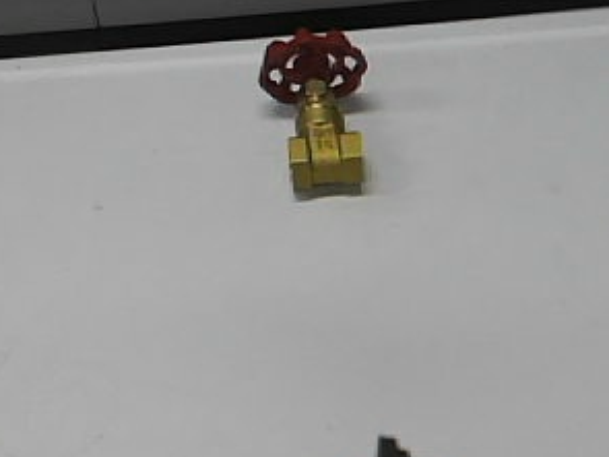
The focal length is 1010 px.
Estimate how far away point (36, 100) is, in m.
0.514
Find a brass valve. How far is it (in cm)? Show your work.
Pixel: (323, 151)
Edge pixels: (319, 79), (329, 192)
Span in pixels = sqrt((329 - 319)^2 + (192 - 79)^2) = 113 px
True span ≈ 5.4 cm
Distance from the camera = focal length * true span / span in pixels = 1010 * 5.4 / 113 = 48.3 cm
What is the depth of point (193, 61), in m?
0.534
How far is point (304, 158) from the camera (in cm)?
45.6
